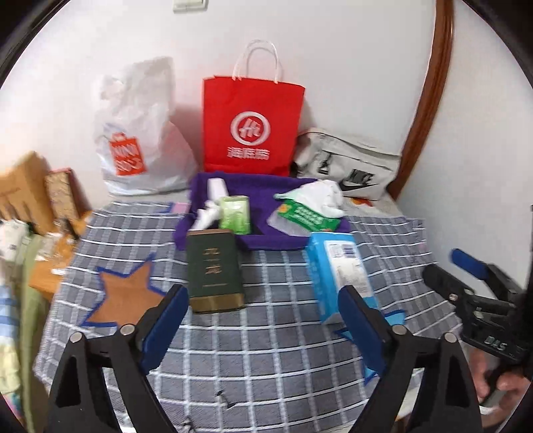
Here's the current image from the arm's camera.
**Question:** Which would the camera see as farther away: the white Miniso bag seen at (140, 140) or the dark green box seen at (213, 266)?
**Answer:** I'd go with the white Miniso bag.

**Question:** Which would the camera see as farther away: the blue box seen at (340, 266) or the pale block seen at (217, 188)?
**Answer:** I'd go with the pale block.

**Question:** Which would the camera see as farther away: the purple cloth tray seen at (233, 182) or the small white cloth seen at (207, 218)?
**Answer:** I'd go with the purple cloth tray.

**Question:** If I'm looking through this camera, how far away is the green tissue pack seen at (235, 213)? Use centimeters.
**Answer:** 37.9 cm from the camera.

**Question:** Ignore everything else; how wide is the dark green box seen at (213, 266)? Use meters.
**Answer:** 0.076 m, roughly.

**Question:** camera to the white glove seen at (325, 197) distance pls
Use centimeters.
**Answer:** Depth: 41.4 cm.

